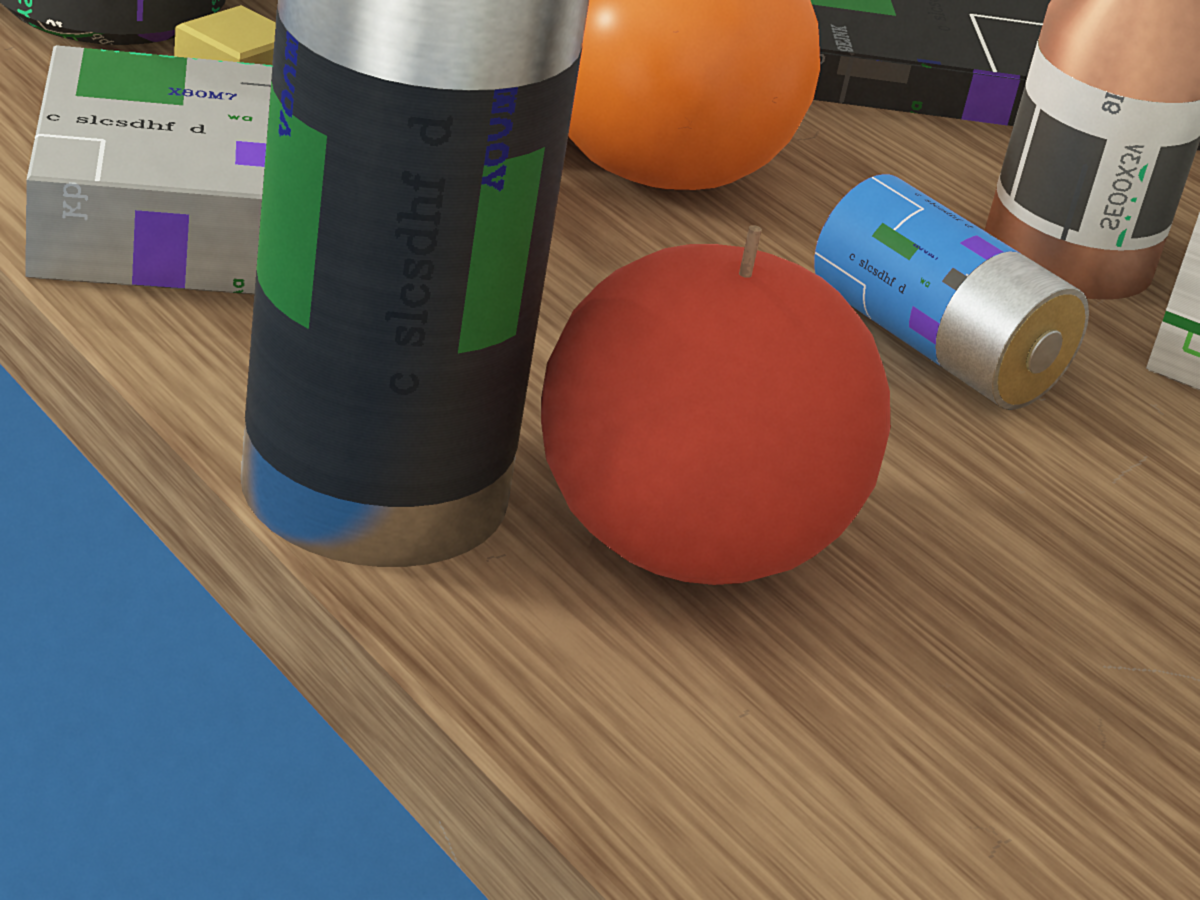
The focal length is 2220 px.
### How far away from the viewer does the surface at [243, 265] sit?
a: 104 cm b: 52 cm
b

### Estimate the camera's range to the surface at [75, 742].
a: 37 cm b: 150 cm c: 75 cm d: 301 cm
b

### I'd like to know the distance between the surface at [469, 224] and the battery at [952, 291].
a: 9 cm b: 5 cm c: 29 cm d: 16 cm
d

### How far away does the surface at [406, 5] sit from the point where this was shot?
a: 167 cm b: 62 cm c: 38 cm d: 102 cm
c

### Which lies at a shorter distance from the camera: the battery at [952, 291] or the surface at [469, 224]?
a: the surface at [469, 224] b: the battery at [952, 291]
a

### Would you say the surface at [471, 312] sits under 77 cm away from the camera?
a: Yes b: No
a

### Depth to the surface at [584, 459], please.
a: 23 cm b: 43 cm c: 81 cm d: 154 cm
b

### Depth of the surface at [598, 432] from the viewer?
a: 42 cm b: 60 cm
a

